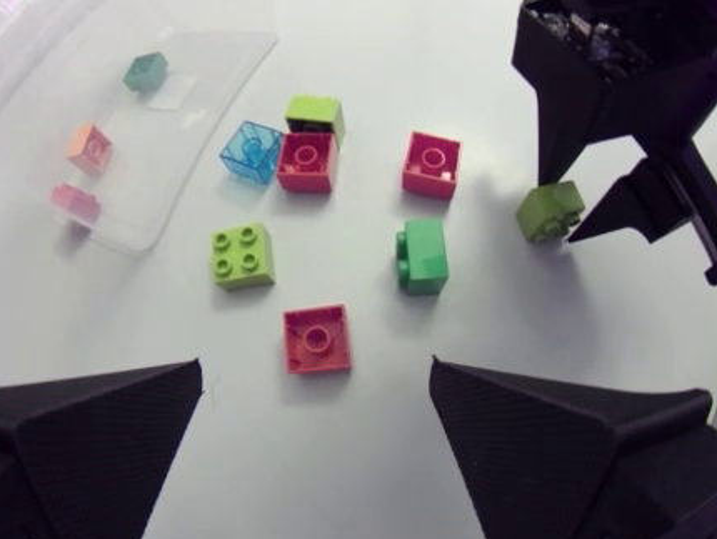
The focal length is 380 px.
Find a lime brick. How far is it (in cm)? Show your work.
Pixel: (240, 256)
Edges: (210, 260), (270, 254)
Size in pixels = √((270 − 210)² + (260 − 254)²) = 60 px
Physical size ≈ 3.4 cm
Depth = focal length × physical size ÷ size in pixels = 380 × 3.4 ÷ 60 = 21.5 cm
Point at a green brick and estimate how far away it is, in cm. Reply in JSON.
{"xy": [424, 256], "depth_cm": 17.9}
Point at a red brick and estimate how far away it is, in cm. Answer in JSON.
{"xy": [315, 339], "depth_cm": 19.5}
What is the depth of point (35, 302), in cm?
25.6
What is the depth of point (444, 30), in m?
0.27
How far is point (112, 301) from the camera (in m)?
0.24
